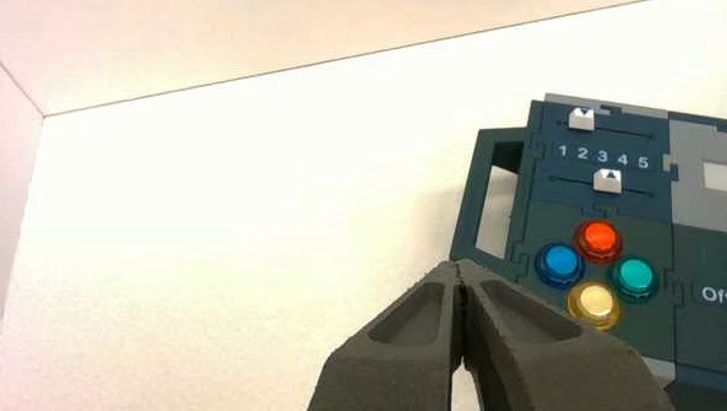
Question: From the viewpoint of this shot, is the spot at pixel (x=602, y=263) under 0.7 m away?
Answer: yep

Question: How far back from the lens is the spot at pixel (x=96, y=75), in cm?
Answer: 57.3

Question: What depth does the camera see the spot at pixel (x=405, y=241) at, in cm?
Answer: 45.3

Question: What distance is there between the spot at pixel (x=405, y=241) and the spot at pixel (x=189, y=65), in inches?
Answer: 12.0

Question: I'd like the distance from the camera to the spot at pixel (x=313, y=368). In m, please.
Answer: 0.404

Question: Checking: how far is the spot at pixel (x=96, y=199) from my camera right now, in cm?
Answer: 52.4

